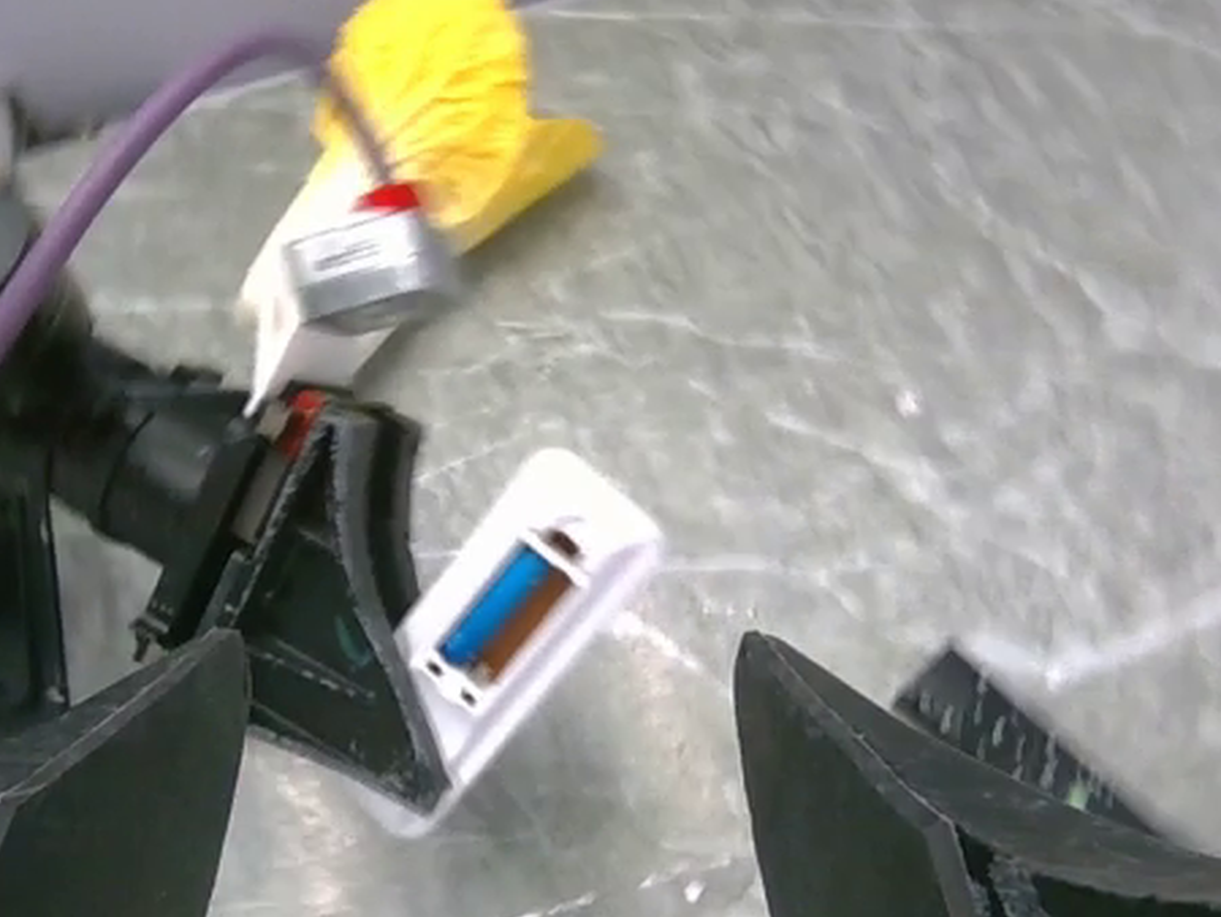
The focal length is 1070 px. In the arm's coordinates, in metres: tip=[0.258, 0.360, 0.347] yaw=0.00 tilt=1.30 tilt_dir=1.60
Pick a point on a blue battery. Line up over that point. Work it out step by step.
Blue battery: at (508, 592)
Where the gripper would land: (592, 892)
Gap right in the picture: about -0.016 m
Gap up in the picture: about 0.068 m
Picture right, in the arm's axes = (cos(yaw), sin(yaw)) = (cos(0.00), sin(0.00)) = (1.000, 0.000)
Picture up, in the arm's axes = (-sin(yaw), cos(yaw)) = (0.000, 1.000)
Move = gap right * picture right + gap up * picture up = -0.016 * (1.000, 0.000) + 0.068 * (0.000, 1.000) = (-0.016, 0.068) m
Target = tip + move = (0.258, 0.360) + (-0.016, 0.068) = (0.242, 0.428) m
Length of the move = sqrt((-0.016)^2 + 0.068^2) = 0.070 m
Lined up before the move (within 0.02 m)? 0.070 >= 0.02, so no
